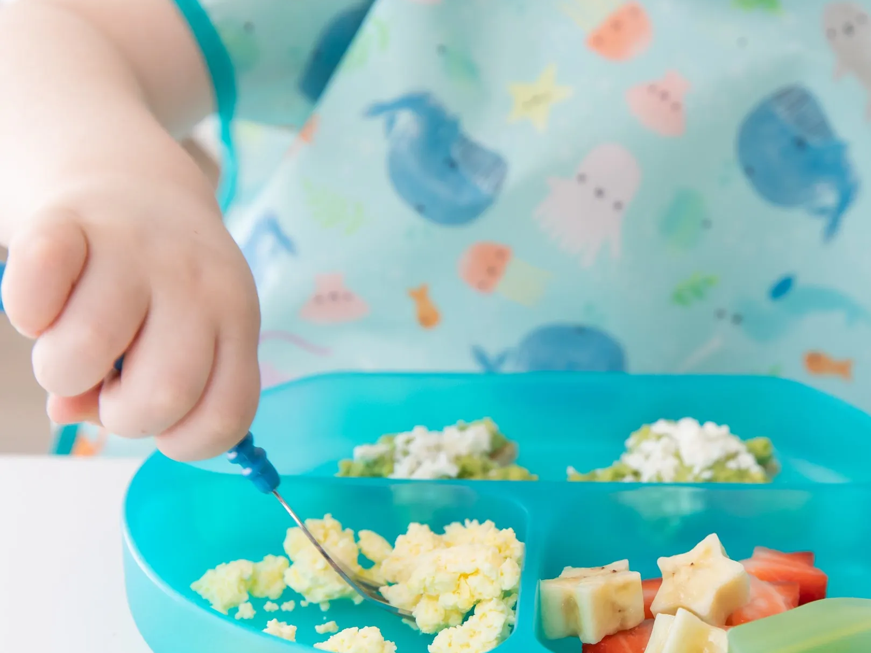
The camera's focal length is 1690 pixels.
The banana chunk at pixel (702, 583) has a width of 2.2 cm.
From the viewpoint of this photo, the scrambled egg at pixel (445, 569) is 43.1 cm away.
